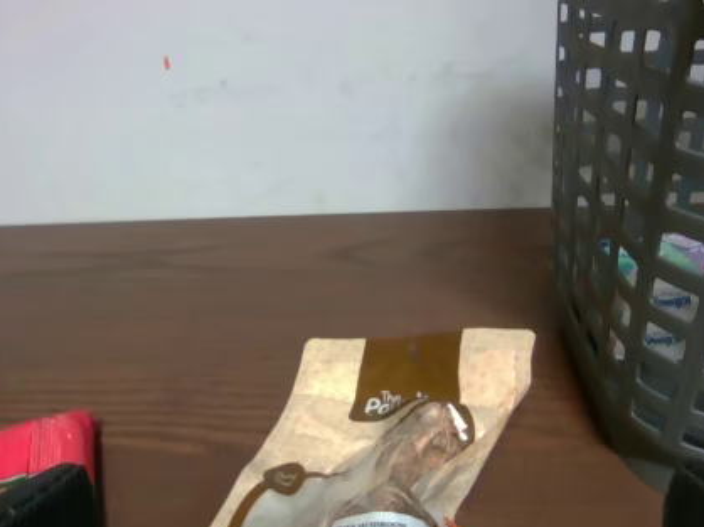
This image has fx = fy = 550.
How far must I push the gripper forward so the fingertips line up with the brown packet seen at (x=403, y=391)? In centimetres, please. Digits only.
21.7
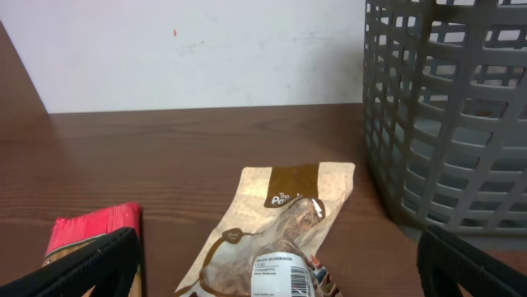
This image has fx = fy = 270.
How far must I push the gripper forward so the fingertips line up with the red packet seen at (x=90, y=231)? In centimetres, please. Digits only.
14.2
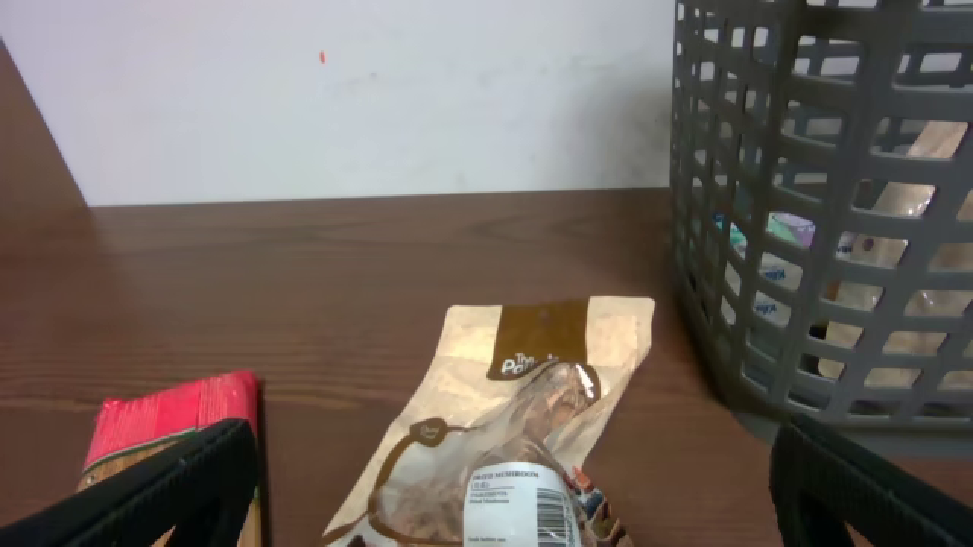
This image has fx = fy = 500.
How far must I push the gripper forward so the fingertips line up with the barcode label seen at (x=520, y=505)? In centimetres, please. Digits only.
7.2
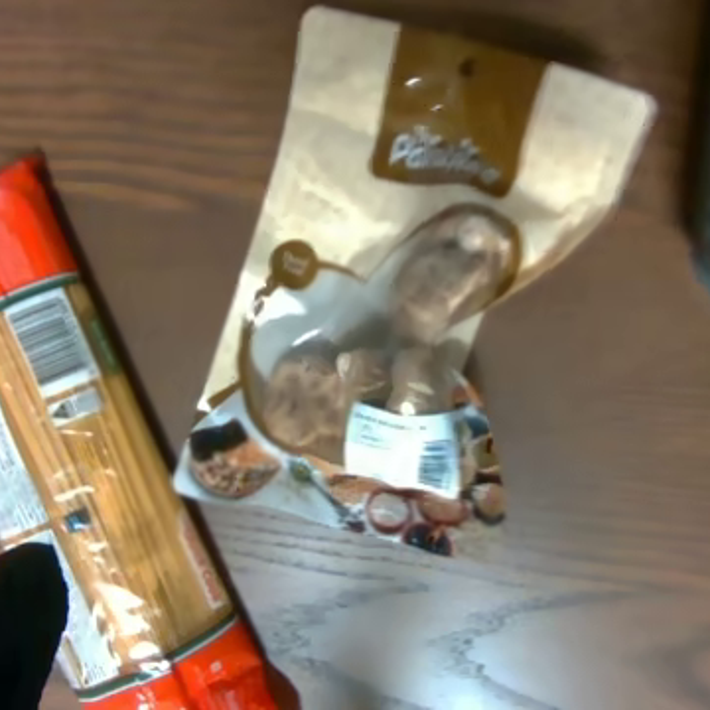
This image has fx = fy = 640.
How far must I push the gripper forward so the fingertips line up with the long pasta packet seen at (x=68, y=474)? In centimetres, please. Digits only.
16.6
